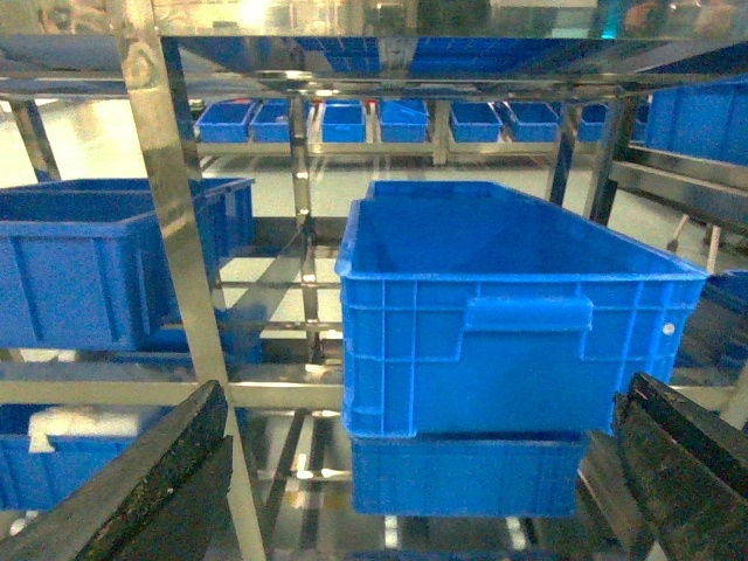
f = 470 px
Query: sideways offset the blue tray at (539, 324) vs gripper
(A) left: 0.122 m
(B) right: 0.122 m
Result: (B) right: 0.122 m
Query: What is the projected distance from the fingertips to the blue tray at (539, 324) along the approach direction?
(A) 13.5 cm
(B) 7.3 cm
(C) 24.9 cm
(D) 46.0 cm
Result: (C) 24.9 cm
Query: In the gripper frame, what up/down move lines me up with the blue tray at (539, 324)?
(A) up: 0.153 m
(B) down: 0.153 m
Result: (B) down: 0.153 m
